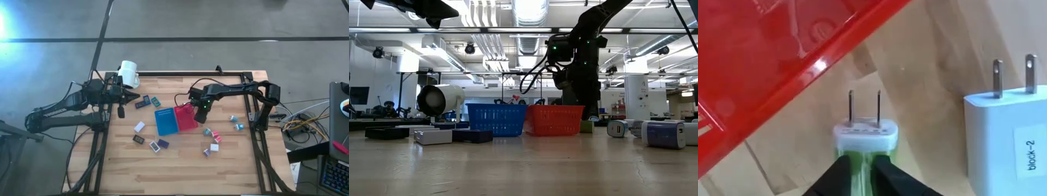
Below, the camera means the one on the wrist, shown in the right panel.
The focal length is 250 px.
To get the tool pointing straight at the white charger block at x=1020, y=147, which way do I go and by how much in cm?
Right 6.3 cm; up 1.2 cm.
